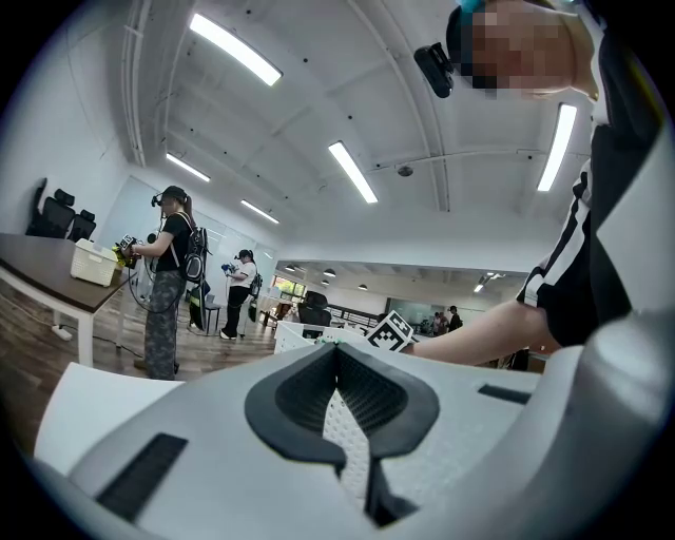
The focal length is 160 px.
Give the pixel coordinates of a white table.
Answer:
(85, 396)

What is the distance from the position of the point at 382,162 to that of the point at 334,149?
135.3cm

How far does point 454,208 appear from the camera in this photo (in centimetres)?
285.9

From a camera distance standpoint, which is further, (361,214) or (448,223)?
(361,214)

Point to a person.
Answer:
(170, 286)

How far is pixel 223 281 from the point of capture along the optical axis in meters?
4.464

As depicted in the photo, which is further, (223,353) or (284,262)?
(284,262)

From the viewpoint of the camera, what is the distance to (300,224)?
18.982 ft

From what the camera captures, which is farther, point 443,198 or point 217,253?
point 217,253

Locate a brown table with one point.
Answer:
(32,265)

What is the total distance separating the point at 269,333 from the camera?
11.092ft

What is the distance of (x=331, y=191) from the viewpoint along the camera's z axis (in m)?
3.901

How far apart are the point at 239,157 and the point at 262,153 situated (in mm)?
747

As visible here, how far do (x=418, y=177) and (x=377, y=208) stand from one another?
1.469 metres

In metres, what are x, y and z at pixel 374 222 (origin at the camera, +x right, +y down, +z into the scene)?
(1.014, -1.114, 3.931)

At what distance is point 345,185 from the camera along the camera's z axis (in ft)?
11.576

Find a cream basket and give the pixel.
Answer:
[93, 265]

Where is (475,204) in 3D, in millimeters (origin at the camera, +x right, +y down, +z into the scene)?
(2942, -1291, 2580)

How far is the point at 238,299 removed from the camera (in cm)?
238.8

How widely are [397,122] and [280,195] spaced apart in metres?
3.787

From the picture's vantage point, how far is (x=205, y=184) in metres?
3.610
